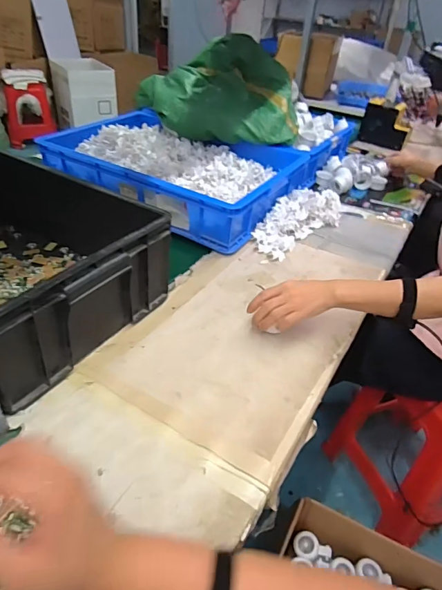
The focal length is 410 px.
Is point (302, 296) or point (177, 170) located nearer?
point (302, 296)

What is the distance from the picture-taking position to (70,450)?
497 mm

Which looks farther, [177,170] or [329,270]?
[177,170]

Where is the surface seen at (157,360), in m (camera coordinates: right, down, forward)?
(-0.099, 0.102, 0.640)

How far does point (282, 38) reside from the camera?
2.009 m

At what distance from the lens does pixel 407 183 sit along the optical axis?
4.455 feet

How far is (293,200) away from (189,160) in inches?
11.57

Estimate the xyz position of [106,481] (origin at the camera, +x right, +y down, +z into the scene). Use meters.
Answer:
(-0.135, 0.219, 0.483)

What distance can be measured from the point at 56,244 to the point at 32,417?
0.433m

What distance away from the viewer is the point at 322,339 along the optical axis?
71.2cm

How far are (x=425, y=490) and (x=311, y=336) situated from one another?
0.555 m

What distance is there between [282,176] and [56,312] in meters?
0.650

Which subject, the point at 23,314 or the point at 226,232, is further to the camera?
the point at 226,232

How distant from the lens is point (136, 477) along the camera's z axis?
0.494m

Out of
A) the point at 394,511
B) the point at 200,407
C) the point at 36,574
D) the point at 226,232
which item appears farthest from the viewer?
the point at 394,511

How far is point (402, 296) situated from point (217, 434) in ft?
1.191

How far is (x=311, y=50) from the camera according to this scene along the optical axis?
200.7 cm

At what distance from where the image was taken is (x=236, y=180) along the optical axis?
108.0 cm

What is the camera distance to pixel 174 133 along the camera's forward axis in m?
1.164

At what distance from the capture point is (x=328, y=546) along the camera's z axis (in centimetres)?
94.8

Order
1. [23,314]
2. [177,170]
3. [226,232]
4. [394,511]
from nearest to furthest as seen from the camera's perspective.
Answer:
[23,314], [226,232], [177,170], [394,511]

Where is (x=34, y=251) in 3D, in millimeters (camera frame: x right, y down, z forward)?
(-378, -87, 833)

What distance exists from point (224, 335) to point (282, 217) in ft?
1.392
